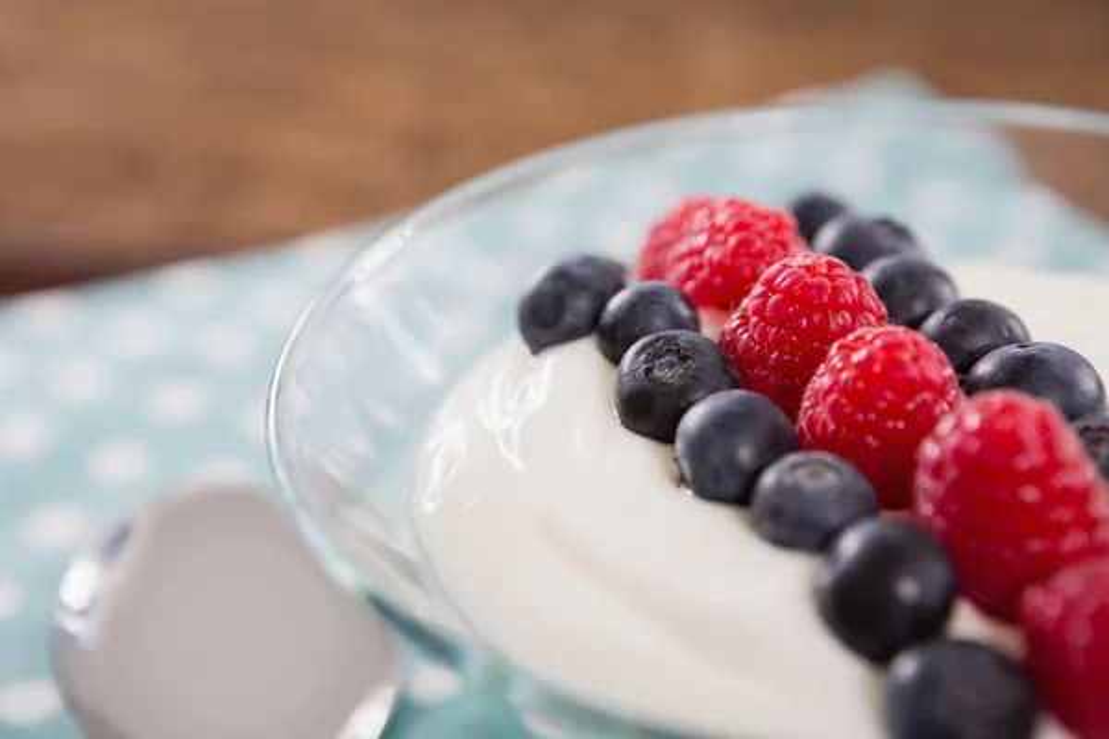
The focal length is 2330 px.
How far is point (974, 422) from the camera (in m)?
0.257
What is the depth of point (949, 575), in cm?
25.5
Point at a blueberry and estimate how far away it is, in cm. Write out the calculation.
Location: (884, 588)
Opposite edges: (836, 634), (936, 542)
Span in the image = √((936 - 836)² + (634 - 542)²) = 136 px
True span ≈ 1.5 cm
Depth = focal length · true span / span in the image = 2330 · 1.5 / 136 = 25.7 cm
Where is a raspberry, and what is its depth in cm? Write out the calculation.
Location: (878, 405)
Opposite edges: (860, 470), (902, 327)
Span in the image = √((902 - 860)² + (470 - 327)²) = 149 px
True span ≈ 1.8 cm
Depth = focal length · true span / span in the image = 2330 · 1.8 / 149 = 28.1 cm
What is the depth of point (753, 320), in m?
0.298
